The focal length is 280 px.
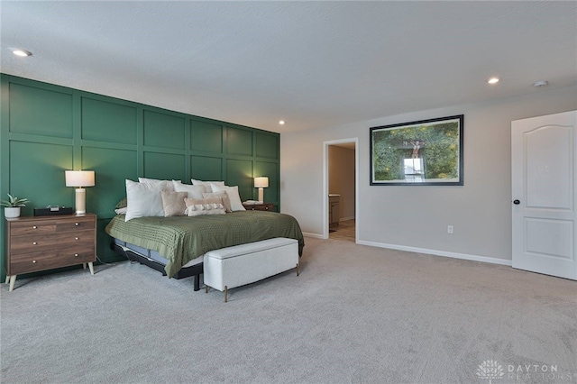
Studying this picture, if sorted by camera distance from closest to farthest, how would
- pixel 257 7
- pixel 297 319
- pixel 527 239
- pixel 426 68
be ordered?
pixel 257 7 → pixel 297 319 → pixel 426 68 → pixel 527 239

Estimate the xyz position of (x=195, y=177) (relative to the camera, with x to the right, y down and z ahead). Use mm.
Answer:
(-1680, -268, 4988)

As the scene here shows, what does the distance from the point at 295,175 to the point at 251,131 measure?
1.38 metres

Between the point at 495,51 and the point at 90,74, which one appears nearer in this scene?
the point at 495,51

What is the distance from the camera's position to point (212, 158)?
525 cm

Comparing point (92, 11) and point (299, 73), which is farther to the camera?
point (299, 73)

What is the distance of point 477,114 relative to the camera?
13.3 feet

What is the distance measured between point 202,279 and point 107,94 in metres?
2.91

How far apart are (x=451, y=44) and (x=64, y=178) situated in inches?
181

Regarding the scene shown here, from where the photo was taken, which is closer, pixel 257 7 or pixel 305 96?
pixel 257 7

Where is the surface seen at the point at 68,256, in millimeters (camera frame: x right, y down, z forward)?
(-2534, 744, 3197)

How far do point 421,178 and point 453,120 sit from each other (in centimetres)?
99

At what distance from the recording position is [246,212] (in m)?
4.20

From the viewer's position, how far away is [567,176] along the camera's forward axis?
3.26 meters

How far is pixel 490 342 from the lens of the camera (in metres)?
1.91

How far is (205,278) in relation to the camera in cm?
282

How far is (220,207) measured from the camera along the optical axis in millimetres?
4023

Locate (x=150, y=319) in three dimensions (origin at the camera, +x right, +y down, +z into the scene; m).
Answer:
(-1.13, 1.05, 2.27)

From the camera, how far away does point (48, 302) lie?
260 centimetres

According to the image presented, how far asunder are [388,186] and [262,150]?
2.80 m

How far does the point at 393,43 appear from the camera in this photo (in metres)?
2.40

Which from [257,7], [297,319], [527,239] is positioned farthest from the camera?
[527,239]

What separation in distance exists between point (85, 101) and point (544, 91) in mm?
6034
